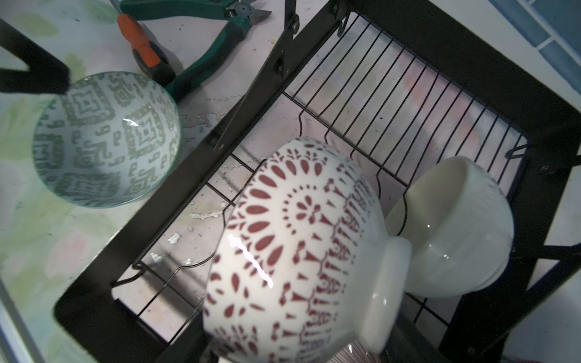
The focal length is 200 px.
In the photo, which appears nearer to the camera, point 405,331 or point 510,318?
point 405,331

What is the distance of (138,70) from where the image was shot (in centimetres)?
25.0

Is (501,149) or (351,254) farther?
(501,149)

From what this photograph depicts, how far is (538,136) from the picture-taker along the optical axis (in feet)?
0.793

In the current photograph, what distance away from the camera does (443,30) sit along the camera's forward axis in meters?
0.230

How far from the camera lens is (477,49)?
225mm

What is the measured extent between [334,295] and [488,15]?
486mm

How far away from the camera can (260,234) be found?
65 mm

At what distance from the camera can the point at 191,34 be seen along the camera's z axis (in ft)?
0.870

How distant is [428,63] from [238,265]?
32.3 centimetres

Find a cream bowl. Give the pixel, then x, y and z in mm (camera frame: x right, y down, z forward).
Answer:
[455,229], at (96, 22, 122)

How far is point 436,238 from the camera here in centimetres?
12.5

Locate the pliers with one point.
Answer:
(201,63)

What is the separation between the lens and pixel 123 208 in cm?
21.9

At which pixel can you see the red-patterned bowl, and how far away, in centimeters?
(299,245), 6.5 centimeters

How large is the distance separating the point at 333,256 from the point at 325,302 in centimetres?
1.4

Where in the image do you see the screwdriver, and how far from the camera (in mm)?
(141, 47), 222 mm

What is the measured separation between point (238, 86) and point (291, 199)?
0.772ft

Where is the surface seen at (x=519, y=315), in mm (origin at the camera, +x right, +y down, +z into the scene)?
(174, 91, 158)

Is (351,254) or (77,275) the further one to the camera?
(77,275)

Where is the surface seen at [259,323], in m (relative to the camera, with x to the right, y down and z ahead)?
(-0.011, 0.039, 0.064)
